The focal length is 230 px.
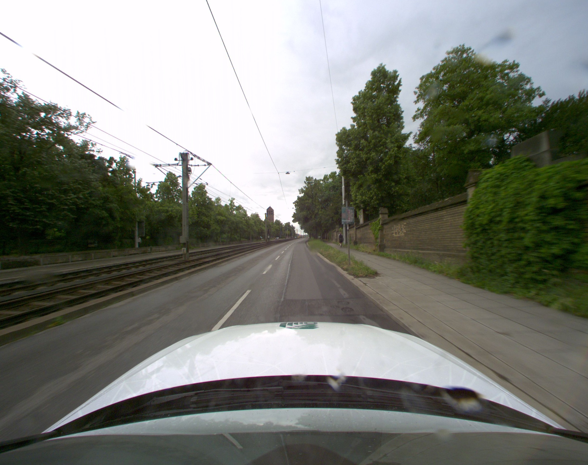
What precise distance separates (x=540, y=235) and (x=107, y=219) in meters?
30.7

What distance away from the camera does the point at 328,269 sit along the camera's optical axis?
11.1 m

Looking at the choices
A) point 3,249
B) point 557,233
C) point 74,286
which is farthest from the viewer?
point 3,249

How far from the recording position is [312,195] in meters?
59.0

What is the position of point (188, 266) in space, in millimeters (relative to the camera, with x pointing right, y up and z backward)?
(-6453, -2024, -14191)

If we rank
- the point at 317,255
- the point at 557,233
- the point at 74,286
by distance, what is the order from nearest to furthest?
1. the point at 557,233
2. the point at 74,286
3. the point at 317,255

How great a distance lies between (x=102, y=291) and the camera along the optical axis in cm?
777

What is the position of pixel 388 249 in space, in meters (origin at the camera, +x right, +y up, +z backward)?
(5.82, -1.04, -14.28)

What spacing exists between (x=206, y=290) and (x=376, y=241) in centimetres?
1308

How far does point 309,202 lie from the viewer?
55.4 m

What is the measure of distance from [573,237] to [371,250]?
1274 cm

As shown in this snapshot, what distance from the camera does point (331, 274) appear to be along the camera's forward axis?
30.9 ft

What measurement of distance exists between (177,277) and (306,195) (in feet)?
168

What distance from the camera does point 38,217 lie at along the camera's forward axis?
61.8 ft

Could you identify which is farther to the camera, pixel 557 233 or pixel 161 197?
pixel 161 197

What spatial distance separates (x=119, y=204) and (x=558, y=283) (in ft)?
110

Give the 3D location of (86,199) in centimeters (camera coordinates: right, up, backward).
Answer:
(-1884, 295, -2120)

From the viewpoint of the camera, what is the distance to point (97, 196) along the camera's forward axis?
22.4 metres

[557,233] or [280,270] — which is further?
[280,270]

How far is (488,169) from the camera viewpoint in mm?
6513

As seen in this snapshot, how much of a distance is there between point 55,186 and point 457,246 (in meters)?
28.9

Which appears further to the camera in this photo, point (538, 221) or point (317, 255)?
point (317, 255)

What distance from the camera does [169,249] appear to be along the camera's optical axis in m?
34.6
